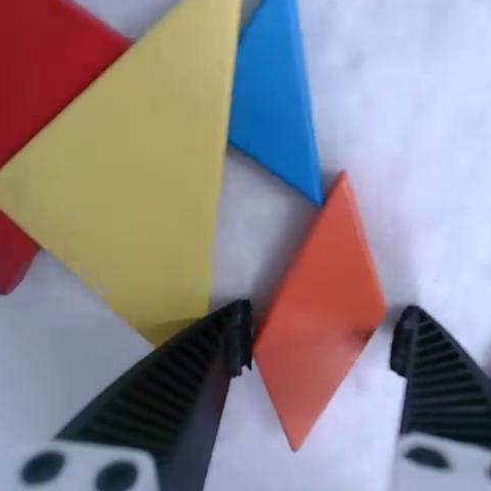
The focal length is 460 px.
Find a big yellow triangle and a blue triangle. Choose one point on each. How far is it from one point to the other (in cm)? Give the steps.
Big yellow triangle: at (139, 195), depth ~ 9.9 cm
Blue triangle: at (277, 96), depth ~ 9.1 cm
Gap in the image plane ~ 3.5 cm
Depth gap = 9.9 - 9.1 = 0.8 cm
Total distance = sqrt(gap in the image plane**2 + depth gap**2) = sqrt(3.5**2 + 0.8**2) = 3.6 cm
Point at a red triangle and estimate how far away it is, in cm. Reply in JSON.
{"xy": [4, 121], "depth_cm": 9.9}
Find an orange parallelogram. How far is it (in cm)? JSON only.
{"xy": [318, 308], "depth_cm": 10.9}
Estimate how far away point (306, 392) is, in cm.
11.8
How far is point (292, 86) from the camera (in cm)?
9.0
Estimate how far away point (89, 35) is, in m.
0.09
